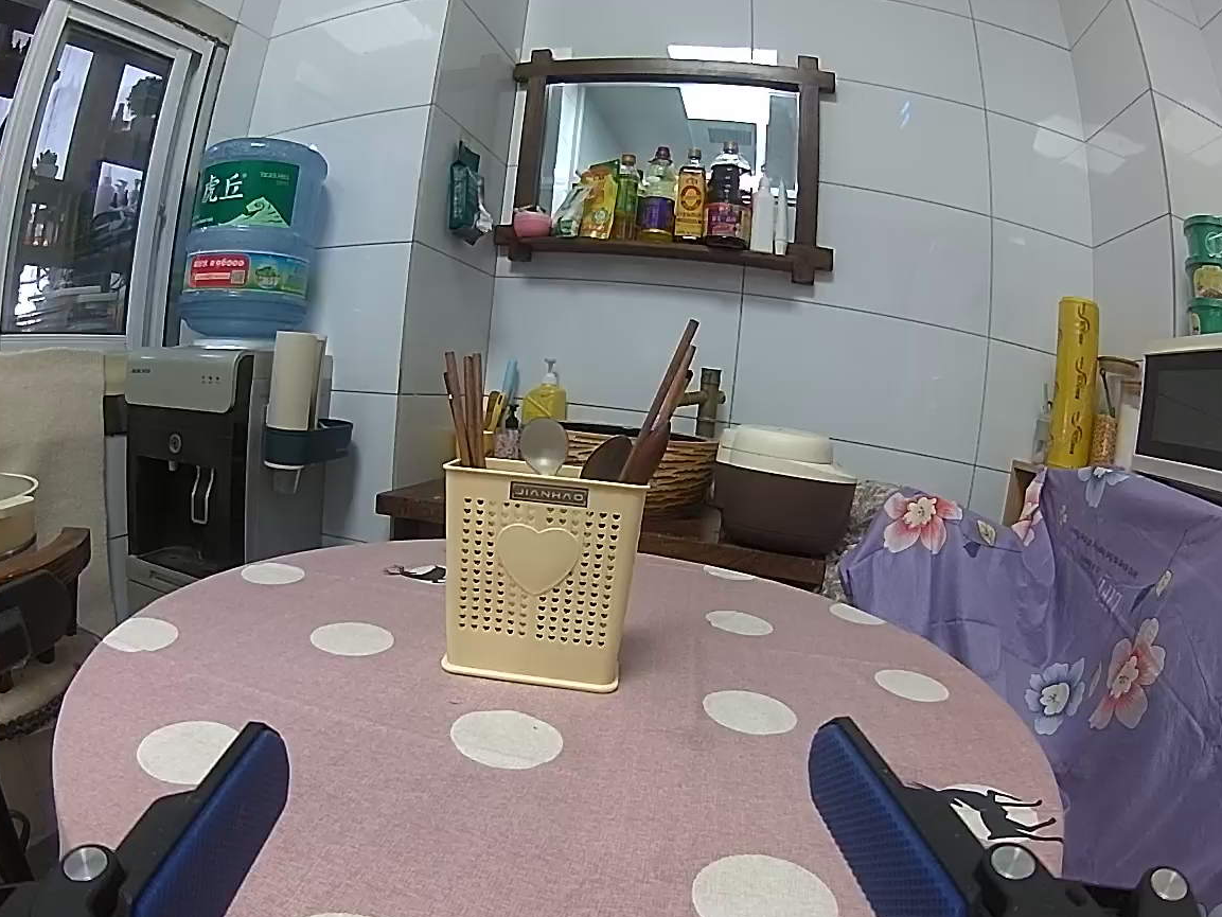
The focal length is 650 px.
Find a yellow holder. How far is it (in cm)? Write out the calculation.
Pixel: (530, 582)
Edges: (446, 562), (630, 586)
Apparent span = √((630 − 446)² + (586 − 562)²) = 186 px
Real span ≈ 13.3 cm
Depth = focal length × real span / apparent span = 650 × 13.3 / 186 = 46.5 cm
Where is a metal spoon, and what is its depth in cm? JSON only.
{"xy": [546, 444], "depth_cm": 47.5}
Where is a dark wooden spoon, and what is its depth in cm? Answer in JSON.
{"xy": [607, 458], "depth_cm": 49.2}
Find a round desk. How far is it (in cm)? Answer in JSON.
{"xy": [549, 842], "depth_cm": 30.2}
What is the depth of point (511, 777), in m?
0.357
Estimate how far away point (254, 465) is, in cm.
106.6
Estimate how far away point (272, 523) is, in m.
1.144
